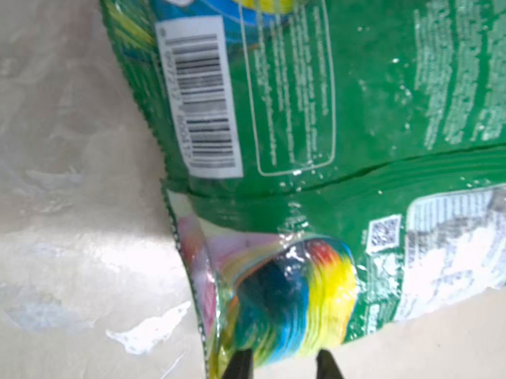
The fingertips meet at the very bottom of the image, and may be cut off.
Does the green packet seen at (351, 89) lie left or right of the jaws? right
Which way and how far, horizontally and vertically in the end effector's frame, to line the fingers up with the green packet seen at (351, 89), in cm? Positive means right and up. 1.8, 7.1
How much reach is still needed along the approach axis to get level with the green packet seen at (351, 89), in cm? 1.9
